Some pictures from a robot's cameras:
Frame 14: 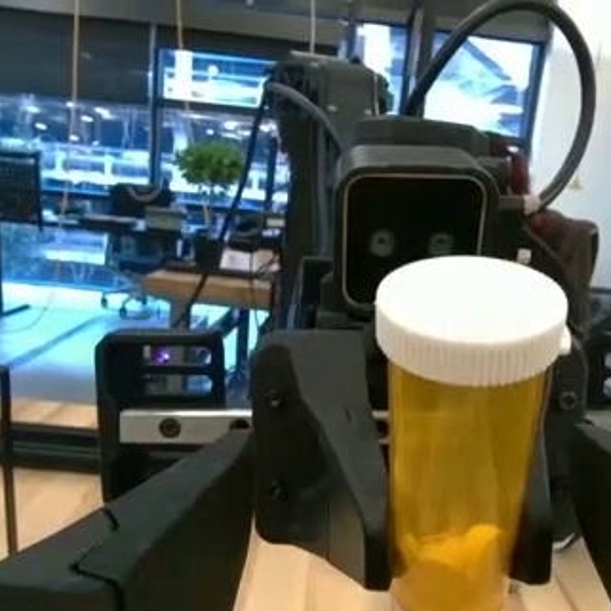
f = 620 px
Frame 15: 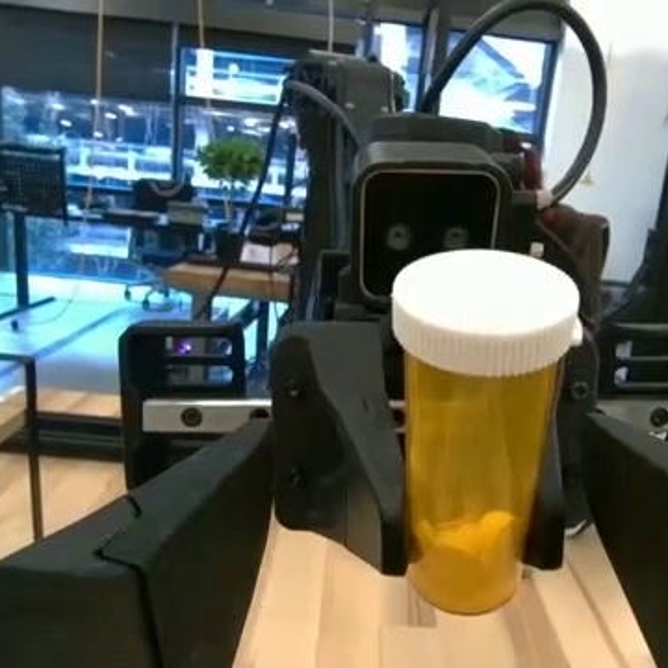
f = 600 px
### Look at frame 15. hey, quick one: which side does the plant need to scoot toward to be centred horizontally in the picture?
right

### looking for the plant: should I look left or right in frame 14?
left

